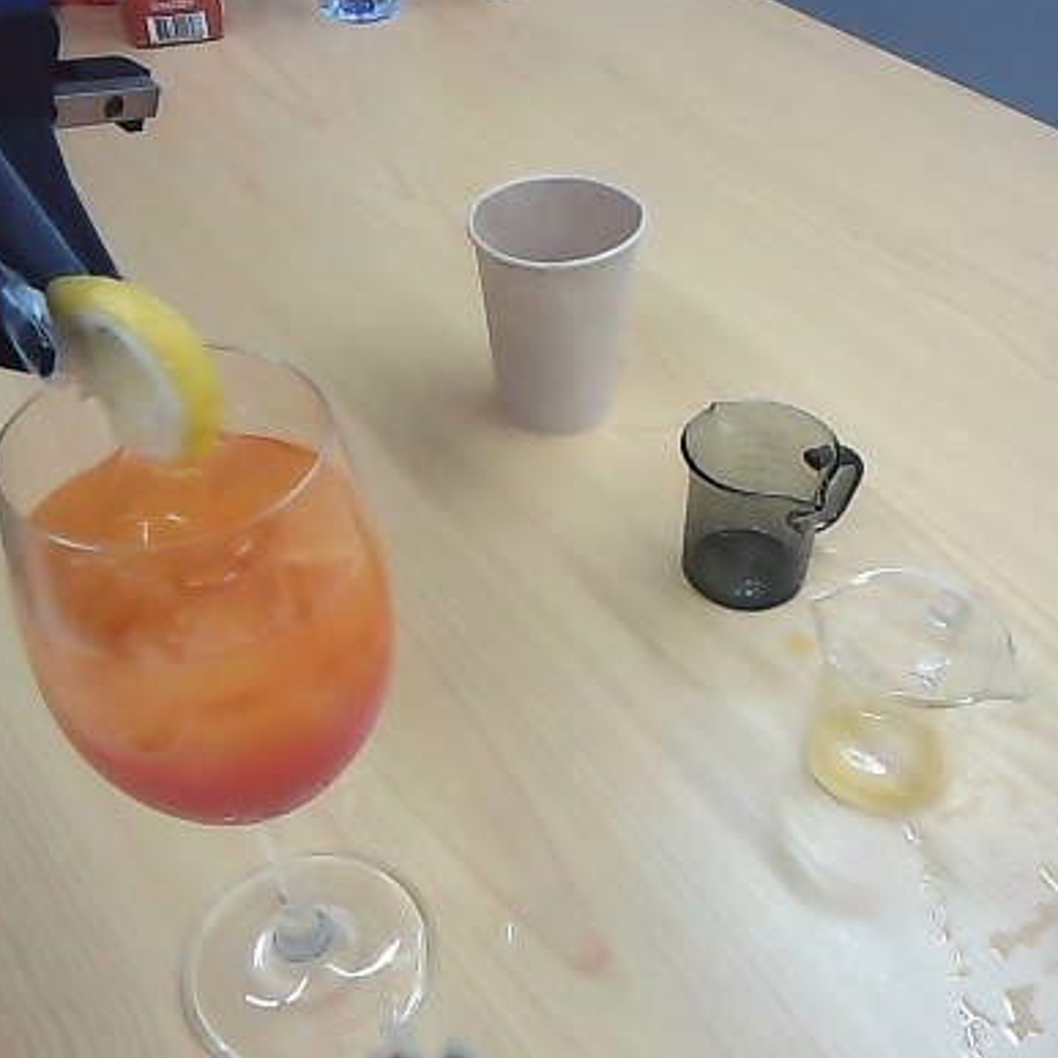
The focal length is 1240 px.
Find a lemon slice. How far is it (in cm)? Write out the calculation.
Pixel: (143, 364)
Edge pixels: (70, 277), (204, 446)
Size in pixels = √((204 − 70)² + (446 − 277)²) = 216 px
Actual size ≈ 4.2 cm
Distance = focal length × actual size / size in pixels = 1240 × 4.2 / 216 = 24.1 cm
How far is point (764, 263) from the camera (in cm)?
66.9
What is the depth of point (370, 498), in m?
0.535
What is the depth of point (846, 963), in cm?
37.8
